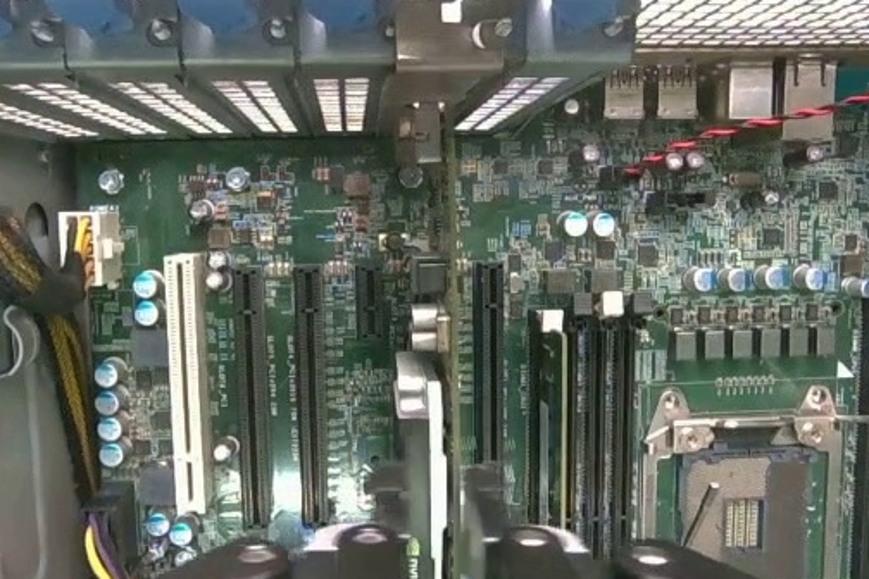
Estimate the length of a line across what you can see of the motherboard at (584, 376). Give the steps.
Real size ≈ 27.3 cm
Edge pixels: (98, 418), (864, 352)
Apparent size = sqrt((864 - 98)^2 + (418 - 352)^2) = 769 px
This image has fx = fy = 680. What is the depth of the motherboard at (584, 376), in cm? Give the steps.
Distance from the camera = focal length * real size / apparent size = 680 * 27.3 / 769 = 24.1 cm
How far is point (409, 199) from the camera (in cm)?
23.2
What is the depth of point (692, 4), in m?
0.157
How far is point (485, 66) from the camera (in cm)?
12.1
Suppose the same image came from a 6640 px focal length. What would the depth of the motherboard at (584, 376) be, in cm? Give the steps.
Distance from the camera = focal length * real size / apparent size = 6640 * 27.3 / 769 = 235.7 cm
